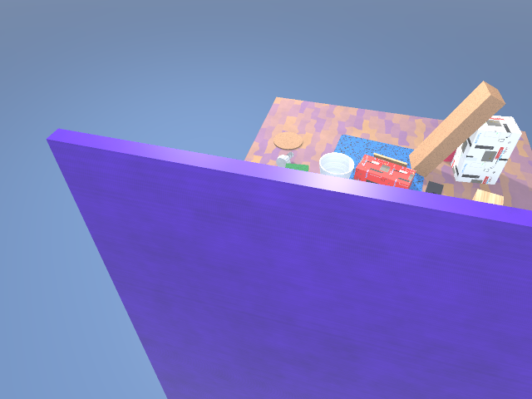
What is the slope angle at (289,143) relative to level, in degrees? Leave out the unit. 0
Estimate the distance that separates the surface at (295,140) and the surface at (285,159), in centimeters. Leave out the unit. 14.2
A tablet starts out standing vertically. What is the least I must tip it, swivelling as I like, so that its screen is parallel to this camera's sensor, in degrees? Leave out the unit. 44
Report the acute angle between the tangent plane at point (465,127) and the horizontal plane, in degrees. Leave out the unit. 90
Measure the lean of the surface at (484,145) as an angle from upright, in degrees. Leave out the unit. 0
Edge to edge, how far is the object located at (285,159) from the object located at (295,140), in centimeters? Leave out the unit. 4.2
